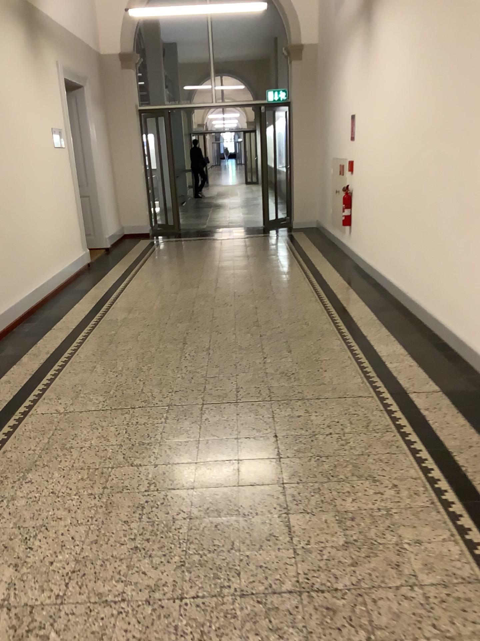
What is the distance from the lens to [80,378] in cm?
358

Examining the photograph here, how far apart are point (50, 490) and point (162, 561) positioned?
2.40ft

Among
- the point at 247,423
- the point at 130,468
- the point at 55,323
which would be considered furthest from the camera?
the point at 55,323

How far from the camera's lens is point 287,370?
3.56m

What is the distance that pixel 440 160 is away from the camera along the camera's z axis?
12.6ft

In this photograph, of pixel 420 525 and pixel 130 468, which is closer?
pixel 420 525

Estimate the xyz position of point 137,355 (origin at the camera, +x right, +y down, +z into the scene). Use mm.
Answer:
(-761, 271, 3926)

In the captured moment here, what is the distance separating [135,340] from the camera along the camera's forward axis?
423 centimetres

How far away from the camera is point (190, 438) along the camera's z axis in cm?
276

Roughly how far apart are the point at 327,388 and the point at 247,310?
1730mm

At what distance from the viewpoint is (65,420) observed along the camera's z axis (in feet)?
9.88

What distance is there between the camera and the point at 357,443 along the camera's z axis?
264 cm

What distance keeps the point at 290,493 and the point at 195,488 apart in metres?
0.42

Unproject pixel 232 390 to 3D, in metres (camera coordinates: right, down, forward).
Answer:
(-0.05, 0.44, 3.29)

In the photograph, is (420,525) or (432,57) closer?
(420,525)

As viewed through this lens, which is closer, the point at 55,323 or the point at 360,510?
the point at 360,510

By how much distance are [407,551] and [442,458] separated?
0.65m

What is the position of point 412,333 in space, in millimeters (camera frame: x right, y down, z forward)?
(1313, 110, 4086)

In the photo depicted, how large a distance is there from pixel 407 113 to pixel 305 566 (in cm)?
388

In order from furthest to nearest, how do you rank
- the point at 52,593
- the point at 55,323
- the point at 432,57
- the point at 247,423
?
1. the point at 55,323
2. the point at 432,57
3. the point at 247,423
4. the point at 52,593

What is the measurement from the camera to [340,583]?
1.80 meters

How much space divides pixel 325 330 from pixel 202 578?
8.76 feet

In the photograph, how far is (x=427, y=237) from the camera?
13.7 ft
